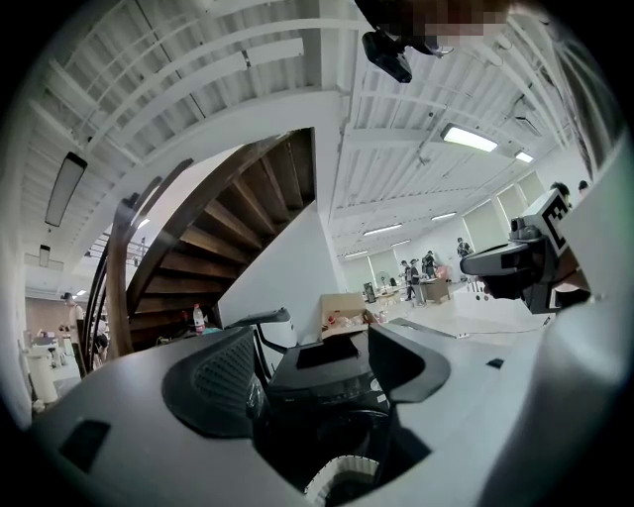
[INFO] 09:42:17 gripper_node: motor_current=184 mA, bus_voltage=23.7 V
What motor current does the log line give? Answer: The log line gives a motor current of 184 mA.
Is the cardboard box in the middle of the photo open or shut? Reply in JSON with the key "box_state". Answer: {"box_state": "open"}
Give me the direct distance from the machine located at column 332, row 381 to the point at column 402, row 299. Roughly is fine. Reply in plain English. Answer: 5.7 meters or so.
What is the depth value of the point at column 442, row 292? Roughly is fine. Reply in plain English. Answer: 3.8 meters or so.
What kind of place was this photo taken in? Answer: It was taken indoors, in a large open room with a white ceiling and white walls.
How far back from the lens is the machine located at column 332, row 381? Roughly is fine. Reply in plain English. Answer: 0.5 meters, roughly.
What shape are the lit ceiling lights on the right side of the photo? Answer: They are long rectangles.
